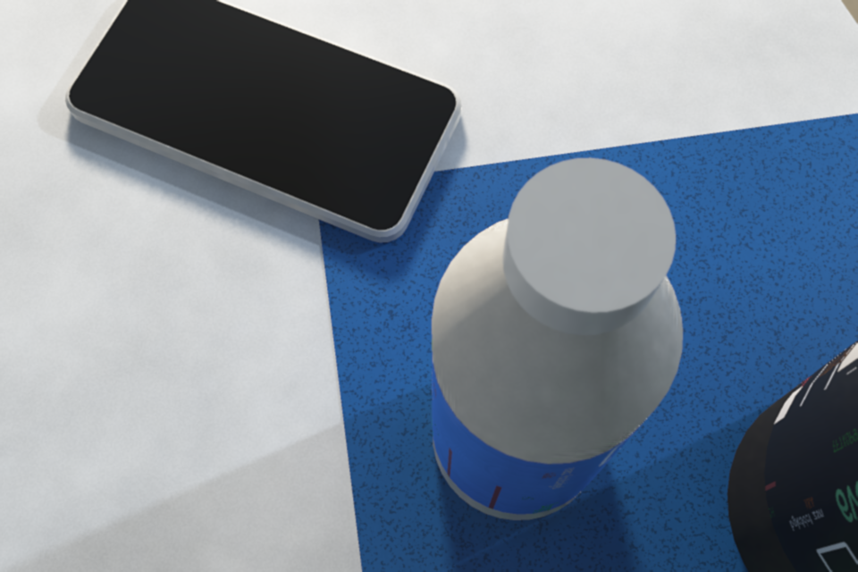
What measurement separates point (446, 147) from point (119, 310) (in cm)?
13.5

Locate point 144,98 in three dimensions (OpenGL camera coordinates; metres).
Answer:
(-0.108, 0.071, -0.375)

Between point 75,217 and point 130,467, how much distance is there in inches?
3.85

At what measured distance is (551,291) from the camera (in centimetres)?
17.3

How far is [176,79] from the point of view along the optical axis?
37.8 cm

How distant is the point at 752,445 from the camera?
31.6cm

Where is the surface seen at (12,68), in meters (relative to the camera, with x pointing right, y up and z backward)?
(-0.164, 0.086, -0.391)

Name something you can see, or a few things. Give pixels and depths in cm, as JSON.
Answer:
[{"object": "phone", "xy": [269, 110], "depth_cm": 37.3}]

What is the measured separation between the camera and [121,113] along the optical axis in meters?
0.373

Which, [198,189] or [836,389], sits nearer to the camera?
[836,389]

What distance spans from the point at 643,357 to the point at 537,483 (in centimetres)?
6.8

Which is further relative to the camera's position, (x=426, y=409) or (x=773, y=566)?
(x=426, y=409)

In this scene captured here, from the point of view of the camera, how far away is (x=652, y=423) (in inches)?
13.36

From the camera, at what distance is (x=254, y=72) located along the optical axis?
379mm

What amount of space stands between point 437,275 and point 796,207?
0.446ft

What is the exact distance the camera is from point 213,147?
36.8 cm

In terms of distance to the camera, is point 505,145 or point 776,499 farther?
point 505,145

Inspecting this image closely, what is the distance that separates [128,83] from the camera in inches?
14.87
